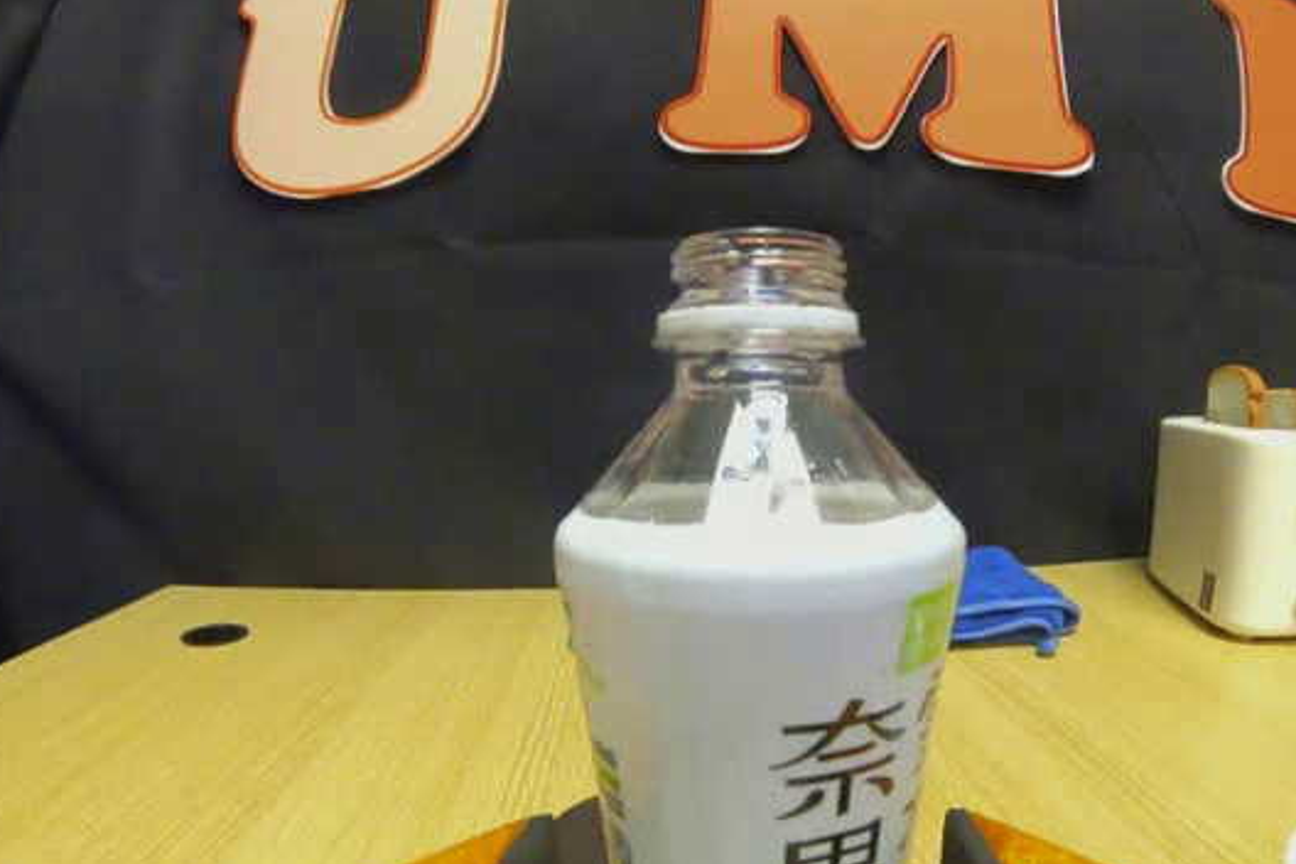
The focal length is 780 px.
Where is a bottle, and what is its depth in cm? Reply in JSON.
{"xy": [764, 543], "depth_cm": 9.7}
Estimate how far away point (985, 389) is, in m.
0.629
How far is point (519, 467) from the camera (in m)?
0.614
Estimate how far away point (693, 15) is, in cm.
52.9
